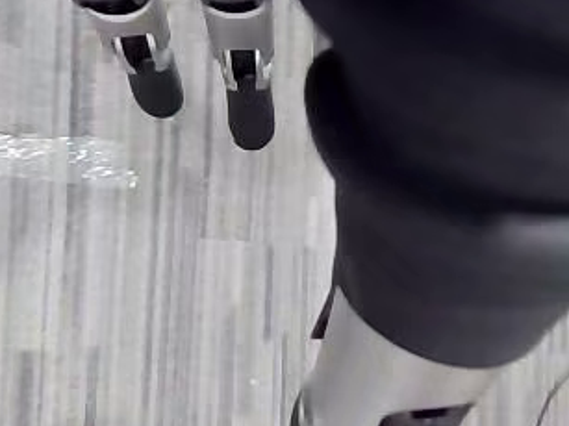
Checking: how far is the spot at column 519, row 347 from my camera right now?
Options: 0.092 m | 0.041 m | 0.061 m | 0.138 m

0.092 m

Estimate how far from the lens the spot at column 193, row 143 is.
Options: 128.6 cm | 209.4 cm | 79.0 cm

79.0 cm

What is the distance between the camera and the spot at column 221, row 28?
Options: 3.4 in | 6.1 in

6.1 in

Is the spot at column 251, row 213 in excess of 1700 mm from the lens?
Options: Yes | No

No

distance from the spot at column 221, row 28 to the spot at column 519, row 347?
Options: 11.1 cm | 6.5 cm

11.1 cm

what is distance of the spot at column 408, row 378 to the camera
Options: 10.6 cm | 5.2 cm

10.6 cm

